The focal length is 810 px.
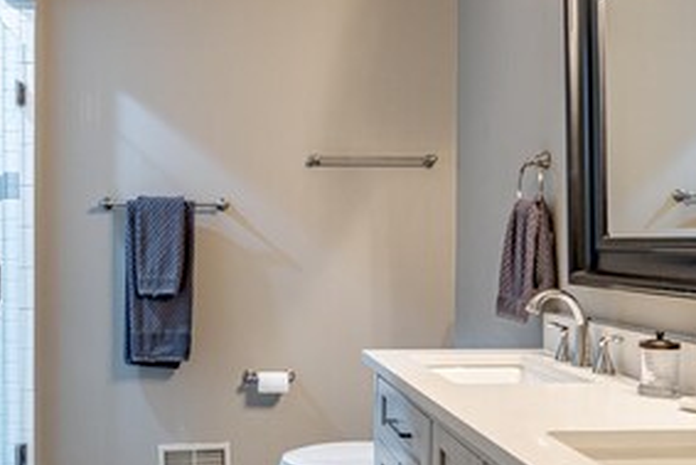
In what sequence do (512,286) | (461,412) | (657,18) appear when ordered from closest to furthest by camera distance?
(461,412)
(657,18)
(512,286)

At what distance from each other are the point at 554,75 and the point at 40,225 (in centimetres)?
187

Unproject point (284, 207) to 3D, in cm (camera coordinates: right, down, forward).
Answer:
(-26, -10, 319)

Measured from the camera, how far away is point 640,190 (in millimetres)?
1944

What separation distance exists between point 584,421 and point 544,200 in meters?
1.08

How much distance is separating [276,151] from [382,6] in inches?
28.2

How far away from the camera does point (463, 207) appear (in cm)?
322

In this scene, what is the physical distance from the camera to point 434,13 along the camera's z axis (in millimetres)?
3270

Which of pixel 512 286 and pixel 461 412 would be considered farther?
pixel 512 286

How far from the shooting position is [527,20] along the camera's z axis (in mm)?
2555

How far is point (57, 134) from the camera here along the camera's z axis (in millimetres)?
2997

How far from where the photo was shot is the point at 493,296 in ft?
9.54

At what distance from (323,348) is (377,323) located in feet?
0.77

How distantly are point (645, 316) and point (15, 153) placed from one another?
2084 millimetres

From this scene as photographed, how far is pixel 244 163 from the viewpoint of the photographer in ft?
10.3

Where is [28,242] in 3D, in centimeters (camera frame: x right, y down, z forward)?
(-118, 4, 287)

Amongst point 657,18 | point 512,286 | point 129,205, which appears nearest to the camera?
point 657,18

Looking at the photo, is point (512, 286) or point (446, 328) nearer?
point (512, 286)

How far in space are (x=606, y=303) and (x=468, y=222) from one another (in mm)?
1056

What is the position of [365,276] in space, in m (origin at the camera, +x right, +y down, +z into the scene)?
(0.06, 0.17, 3.26)

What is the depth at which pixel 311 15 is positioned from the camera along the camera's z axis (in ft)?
10.4

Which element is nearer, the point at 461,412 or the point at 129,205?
the point at 461,412

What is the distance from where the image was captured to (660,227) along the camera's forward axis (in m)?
1.86
